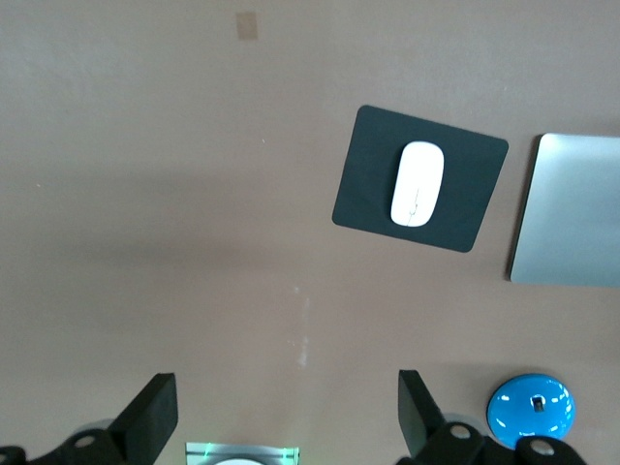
Prompt: I need the length of the white mouse. Use a full sentence.
Response: The real-world length of the white mouse comes to approximately 0.112 meters.

Prompt: For a two-finger grasp, how wide is the white mouse? Use a full sentence.
Response: The white mouse is roughly 0.059 meters across.

Prompt: Give me the depth of the white mouse. Use a full sentence.
Response: The white mouse is at a depth of 0.484 meters.

